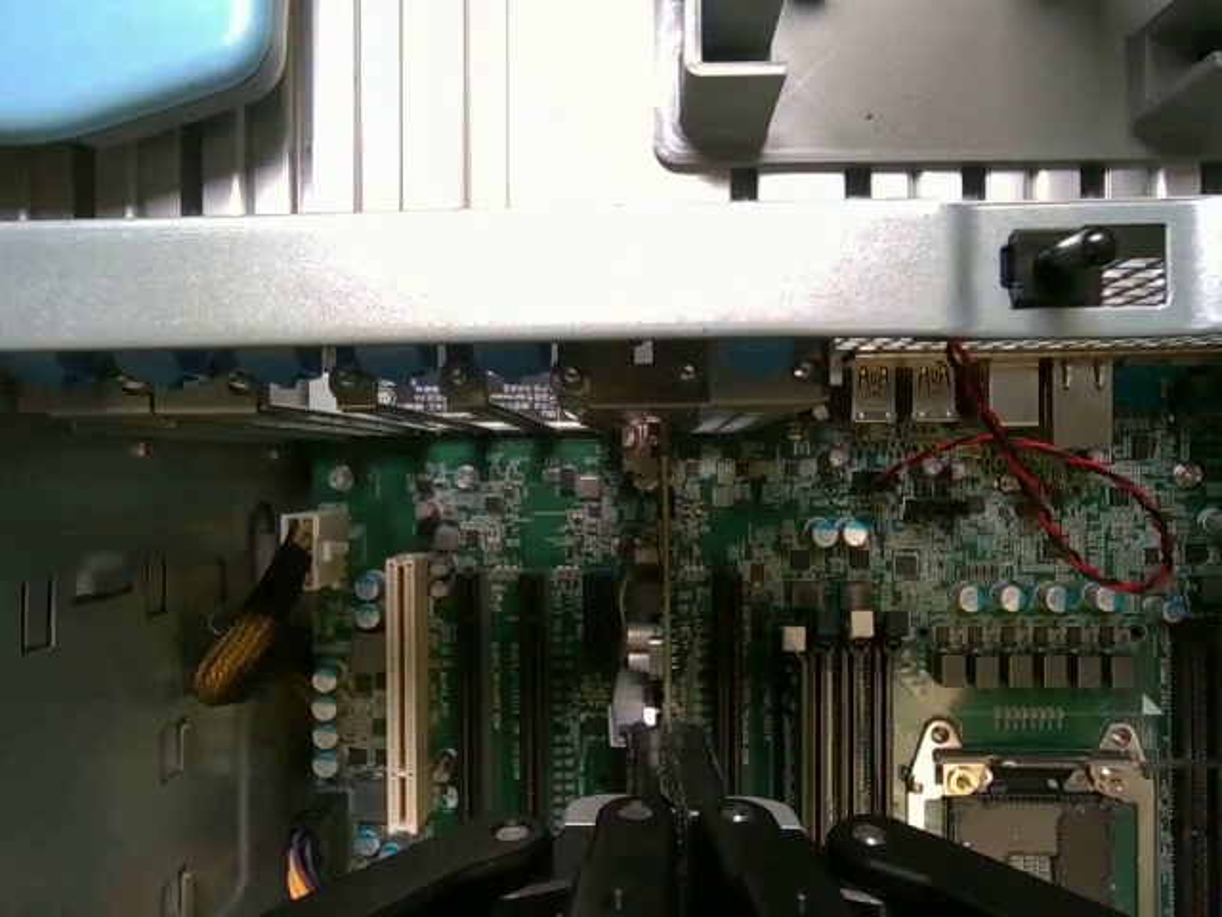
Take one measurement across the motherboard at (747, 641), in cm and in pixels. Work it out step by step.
Physical span ≈ 28.5 cm
Edges: (316, 641), (1209, 641)
Apparent span = 1209 - 316 = 893 px
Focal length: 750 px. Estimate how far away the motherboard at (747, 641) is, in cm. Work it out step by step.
Depth = focal length · physical span / apparent span = 750 · 28.5 / 893 = 23.9 cm
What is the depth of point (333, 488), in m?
0.250
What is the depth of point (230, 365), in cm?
13.7
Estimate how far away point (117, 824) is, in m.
0.169
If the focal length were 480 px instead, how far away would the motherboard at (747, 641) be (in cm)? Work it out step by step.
Depth = focal length · physical span / apparent span = 480 · 28.5 / 893 = 15.3 cm
